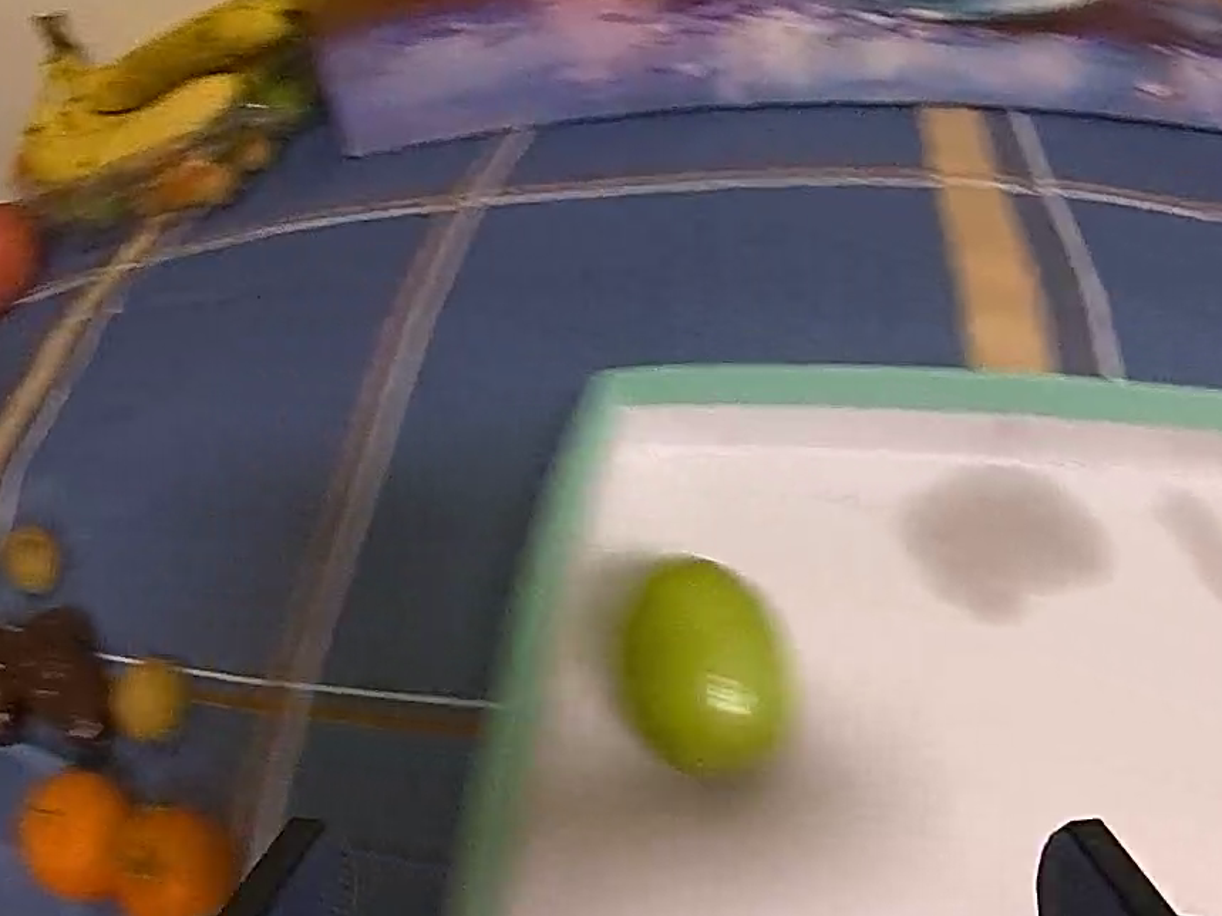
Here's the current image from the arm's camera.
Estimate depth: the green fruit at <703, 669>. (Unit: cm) 18 centimetres
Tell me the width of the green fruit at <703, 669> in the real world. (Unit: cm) 4 centimetres
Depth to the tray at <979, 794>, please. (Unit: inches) 8 inches
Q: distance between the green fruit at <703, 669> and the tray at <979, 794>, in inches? 3 inches
